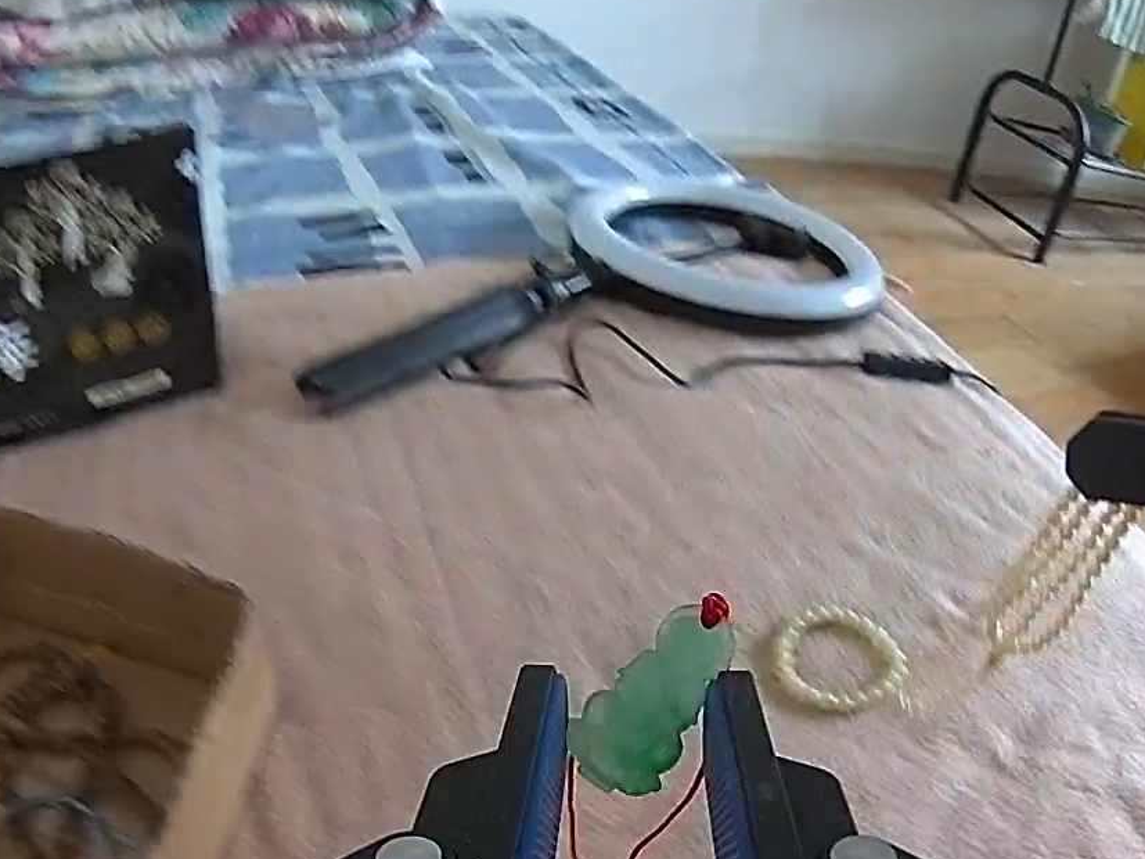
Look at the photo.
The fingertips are 6.8 inches off the work surface.
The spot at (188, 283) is 2.8 inches above the work surface.
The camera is 11.1 inches above the work surface.
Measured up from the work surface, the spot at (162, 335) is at 1.9 inches.
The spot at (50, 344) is 2.2 inches above the work surface.
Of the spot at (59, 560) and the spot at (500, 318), the spot at (59, 560) is higher.
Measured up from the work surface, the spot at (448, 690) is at 0.0 inches.
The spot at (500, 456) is 0.0 inches above the work surface.
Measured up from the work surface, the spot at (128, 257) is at 3.6 inches.
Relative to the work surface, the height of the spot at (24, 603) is 0.6 inches.
